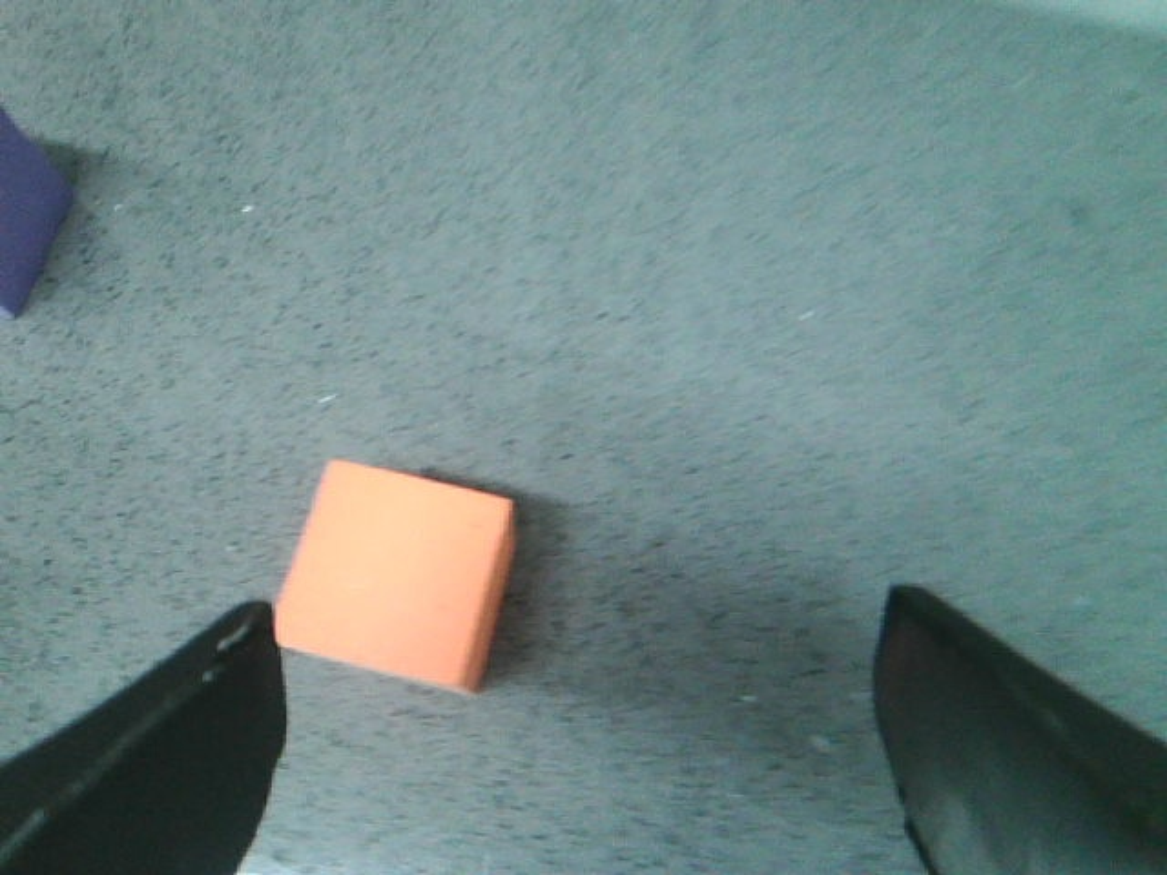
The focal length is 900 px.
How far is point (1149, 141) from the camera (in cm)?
42.6
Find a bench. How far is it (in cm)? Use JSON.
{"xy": [764, 327], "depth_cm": 38.2}
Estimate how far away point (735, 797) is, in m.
0.32
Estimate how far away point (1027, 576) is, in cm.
35.3
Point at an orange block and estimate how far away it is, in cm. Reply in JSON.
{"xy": [396, 575], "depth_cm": 27.9}
